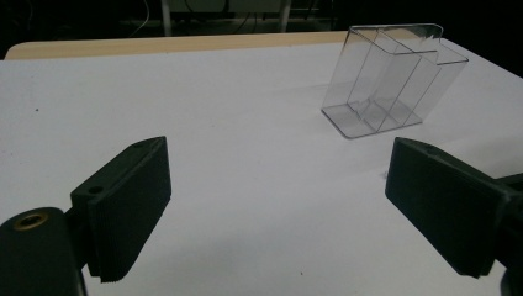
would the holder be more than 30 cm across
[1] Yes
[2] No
[2]
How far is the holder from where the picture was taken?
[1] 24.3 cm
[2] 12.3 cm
[1]
